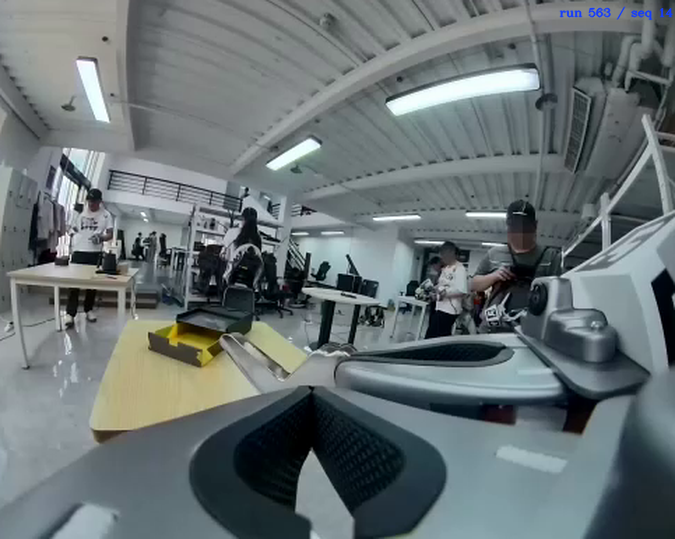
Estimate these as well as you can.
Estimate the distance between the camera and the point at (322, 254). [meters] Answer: around 16.31 m
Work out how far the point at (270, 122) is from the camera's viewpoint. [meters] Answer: around 7.17 m
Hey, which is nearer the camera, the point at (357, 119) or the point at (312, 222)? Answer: the point at (357, 119)
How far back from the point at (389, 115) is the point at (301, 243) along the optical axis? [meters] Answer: around 9.47 m
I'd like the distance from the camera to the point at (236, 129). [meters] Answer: around 7.34 m
